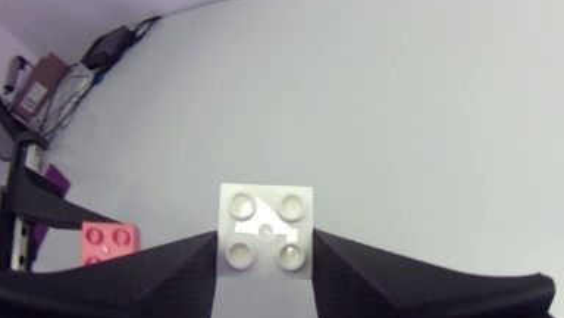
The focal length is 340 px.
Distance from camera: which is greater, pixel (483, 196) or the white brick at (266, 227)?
That would be pixel (483, 196).
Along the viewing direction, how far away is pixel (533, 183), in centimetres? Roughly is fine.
Somewhere near 23 cm.
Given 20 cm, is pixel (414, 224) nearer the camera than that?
No
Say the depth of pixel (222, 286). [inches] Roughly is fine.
13 in from the camera.
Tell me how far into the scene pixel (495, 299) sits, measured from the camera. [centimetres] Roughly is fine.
Approximately 4 cm.
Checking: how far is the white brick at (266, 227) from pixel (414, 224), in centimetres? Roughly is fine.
20 cm or so.
